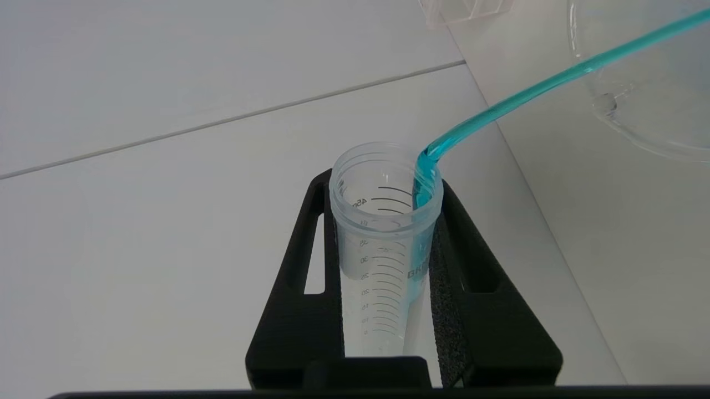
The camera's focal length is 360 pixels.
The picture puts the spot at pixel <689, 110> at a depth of 0.203 m.
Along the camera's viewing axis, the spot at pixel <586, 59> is 0.249 m out.
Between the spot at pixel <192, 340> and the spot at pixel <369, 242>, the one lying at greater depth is the spot at pixel <192, 340>.
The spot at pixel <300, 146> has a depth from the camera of 0.372 m.
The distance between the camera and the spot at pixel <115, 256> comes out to 0.330 m.
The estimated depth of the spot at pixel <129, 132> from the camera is 0.372 m.
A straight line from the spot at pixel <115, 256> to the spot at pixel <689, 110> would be 0.444 m long.
